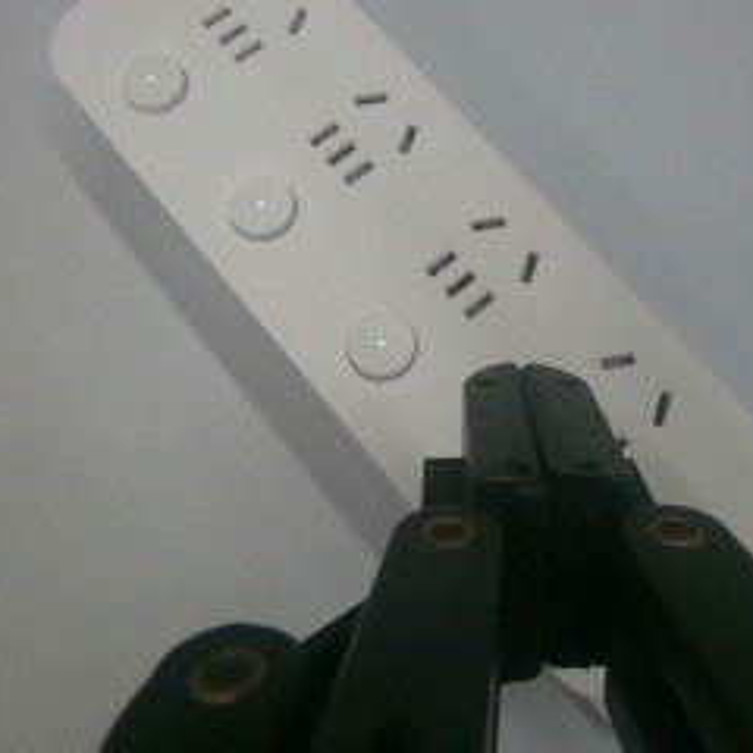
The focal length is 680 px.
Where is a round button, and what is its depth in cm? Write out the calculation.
Pixel: (381, 337)
Endpoints: (357, 370), (404, 323)
Span in pixels = √((404 - 357)² + (370 - 323)²) = 66 px
True span ≈ 1.4 cm
Distance from the camera = focal length · true span / span in pixels = 680 · 1.4 / 66 = 14.4 cm
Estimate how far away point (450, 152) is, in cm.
15.6
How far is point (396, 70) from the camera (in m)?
0.161
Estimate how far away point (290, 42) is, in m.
0.162
